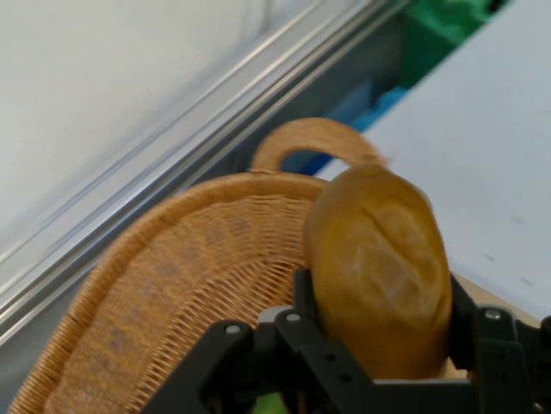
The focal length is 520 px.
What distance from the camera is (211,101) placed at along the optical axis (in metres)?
0.573

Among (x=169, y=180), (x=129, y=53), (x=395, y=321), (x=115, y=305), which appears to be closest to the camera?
(x=395, y=321)

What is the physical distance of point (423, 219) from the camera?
154mm

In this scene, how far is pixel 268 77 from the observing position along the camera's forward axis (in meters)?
0.577

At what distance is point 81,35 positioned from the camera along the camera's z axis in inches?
17.80

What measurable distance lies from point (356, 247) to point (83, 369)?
31.2 cm

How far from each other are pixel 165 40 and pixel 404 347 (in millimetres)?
452

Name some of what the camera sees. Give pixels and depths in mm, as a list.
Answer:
- pepper (379, 272): 146 mm

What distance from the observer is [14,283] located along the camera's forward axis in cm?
50.5

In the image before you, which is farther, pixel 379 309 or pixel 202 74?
pixel 202 74

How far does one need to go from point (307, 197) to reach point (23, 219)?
311 millimetres

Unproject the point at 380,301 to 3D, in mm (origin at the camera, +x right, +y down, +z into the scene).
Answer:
(29, 26, 145)

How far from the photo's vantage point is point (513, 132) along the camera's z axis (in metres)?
0.480

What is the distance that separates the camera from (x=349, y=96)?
0.710m

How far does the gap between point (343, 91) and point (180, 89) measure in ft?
0.746

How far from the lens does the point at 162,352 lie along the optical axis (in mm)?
420

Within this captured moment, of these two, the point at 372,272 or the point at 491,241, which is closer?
the point at 372,272

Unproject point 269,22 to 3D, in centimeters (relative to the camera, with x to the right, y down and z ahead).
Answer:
(-0.8, -21.2, 60.5)
